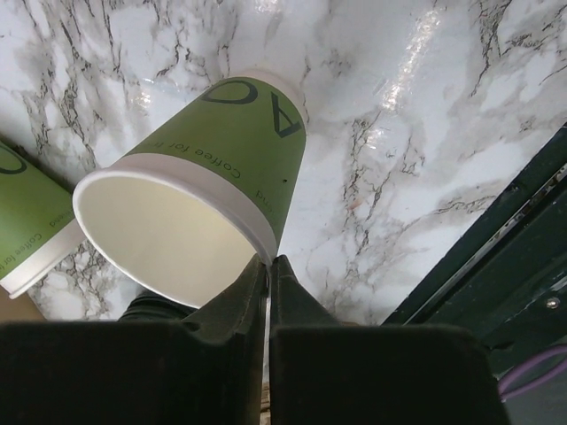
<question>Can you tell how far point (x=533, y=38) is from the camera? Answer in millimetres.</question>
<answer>Looks like 180 mm.</answer>
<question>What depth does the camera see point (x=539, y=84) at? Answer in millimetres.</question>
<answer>I'd estimate 195 mm.</answer>
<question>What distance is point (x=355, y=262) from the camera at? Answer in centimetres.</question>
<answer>I'd estimate 30.9 cm.</answer>
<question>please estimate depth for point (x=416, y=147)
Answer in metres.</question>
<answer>Its depth is about 0.229 m.</answer>
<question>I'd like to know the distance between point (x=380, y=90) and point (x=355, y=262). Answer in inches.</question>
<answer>6.1 in</answer>
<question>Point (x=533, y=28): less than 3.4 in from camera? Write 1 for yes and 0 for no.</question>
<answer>0</answer>
